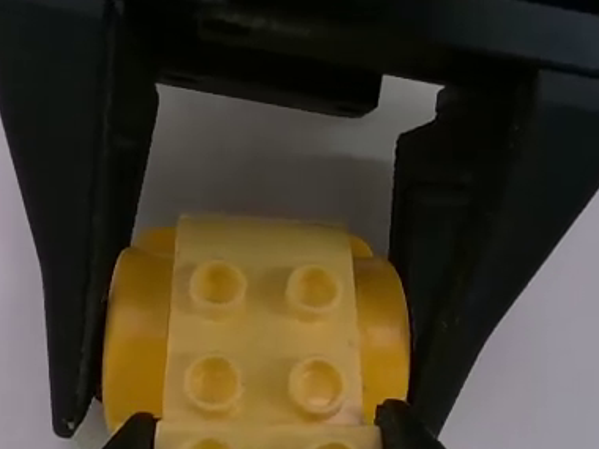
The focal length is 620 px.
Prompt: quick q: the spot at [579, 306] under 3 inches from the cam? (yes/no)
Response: no

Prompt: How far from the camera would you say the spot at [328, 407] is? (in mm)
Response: approximately 93 millimetres

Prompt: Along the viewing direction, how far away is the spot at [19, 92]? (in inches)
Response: approximately 3.5 inches

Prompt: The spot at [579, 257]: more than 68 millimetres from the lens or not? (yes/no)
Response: yes

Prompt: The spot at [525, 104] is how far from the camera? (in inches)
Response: approximately 3.7 inches

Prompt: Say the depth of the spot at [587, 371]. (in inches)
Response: approximately 6.0 inches

